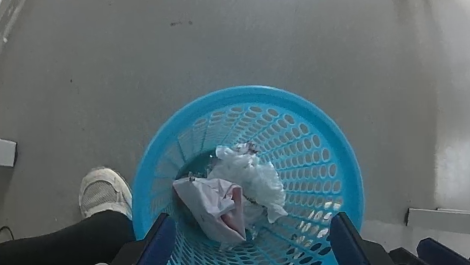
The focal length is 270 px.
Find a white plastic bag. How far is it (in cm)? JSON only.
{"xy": [239, 166], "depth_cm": 42.7}
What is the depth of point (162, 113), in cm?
48.6
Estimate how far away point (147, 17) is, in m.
0.492
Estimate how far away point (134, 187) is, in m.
0.240
